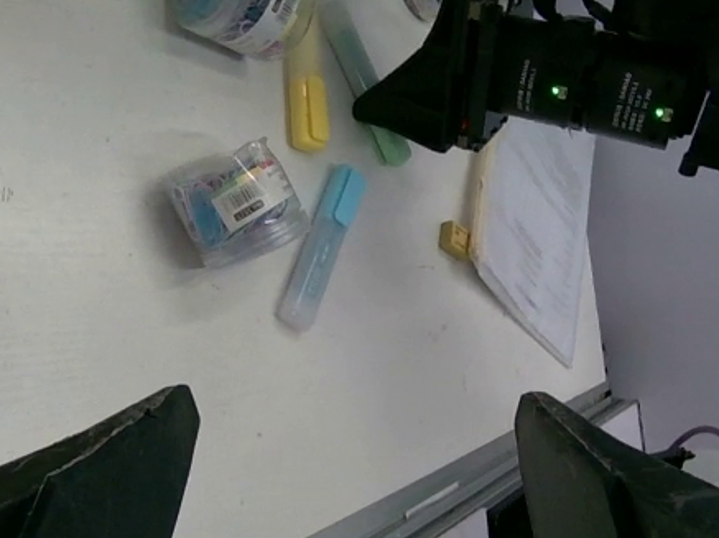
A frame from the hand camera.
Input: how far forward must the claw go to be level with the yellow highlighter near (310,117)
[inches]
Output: Around 11 inches to go.
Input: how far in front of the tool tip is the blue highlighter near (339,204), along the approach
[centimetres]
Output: Approx. 24 centimetres.
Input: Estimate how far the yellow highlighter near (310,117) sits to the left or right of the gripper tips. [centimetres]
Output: That's 4 centimetres to the left.
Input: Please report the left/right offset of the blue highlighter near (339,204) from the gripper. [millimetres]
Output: It comes to 19 millimetres to the left.
